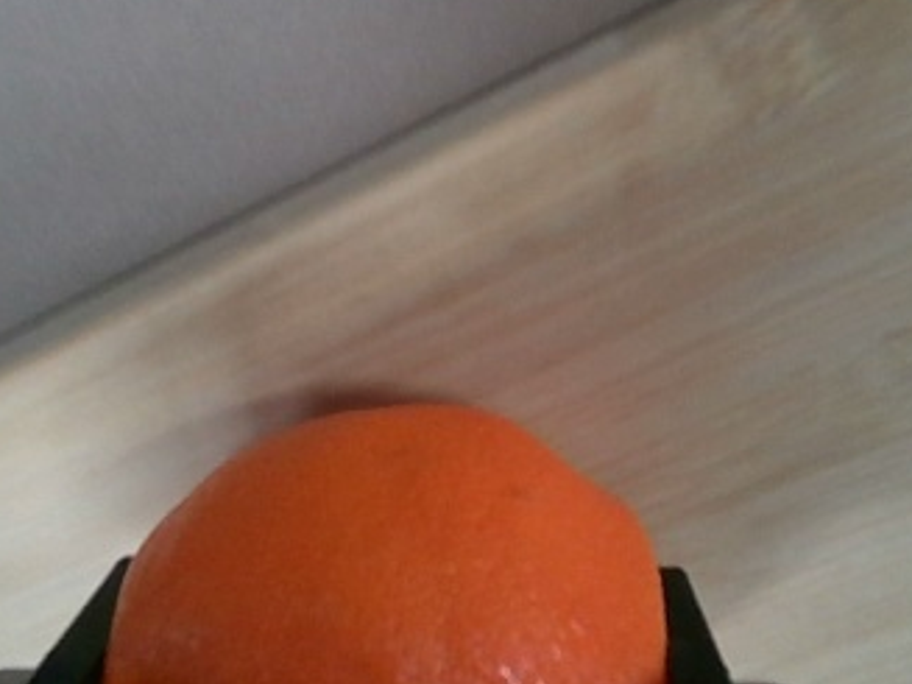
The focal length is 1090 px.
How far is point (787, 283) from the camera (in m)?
0.152
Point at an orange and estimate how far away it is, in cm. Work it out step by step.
Pixel: (389, 643)
Edge pixels: (110, 650), (665, 650)
Apparent span = 665 - 110 = 555 px
Physical span ≈ 6.5 cm
Distance from the camera = focal length * physical span / apparent span = 1090 * 6.5 / 555 = 12.8 cm
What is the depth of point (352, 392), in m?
0.162
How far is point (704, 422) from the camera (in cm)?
16.2
